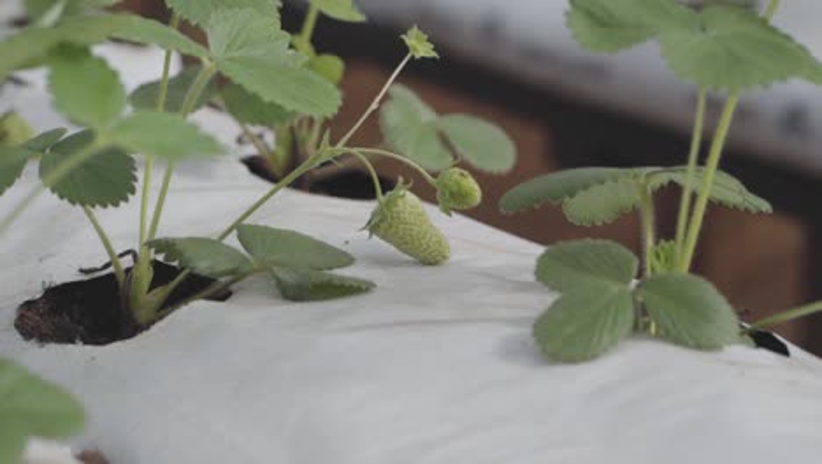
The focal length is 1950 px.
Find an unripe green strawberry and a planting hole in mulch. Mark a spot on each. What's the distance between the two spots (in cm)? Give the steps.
Unripe green strawberry: at (408, 227), depth ≈ 71.9 cm
Planting hole in mulch: at (95, 308), depth ≈ 71.1 cm
Difference across the image ≈ 11.8 cm
Depth difference = 71.9 − 71.1 = 0.8 cm
Total distance = √(difference across the image² + depth difference²) = √(11.8² + 0.8²) = 11.8 cm
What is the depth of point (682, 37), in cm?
61.4
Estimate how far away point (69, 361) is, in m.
0.660
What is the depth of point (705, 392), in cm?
59.7
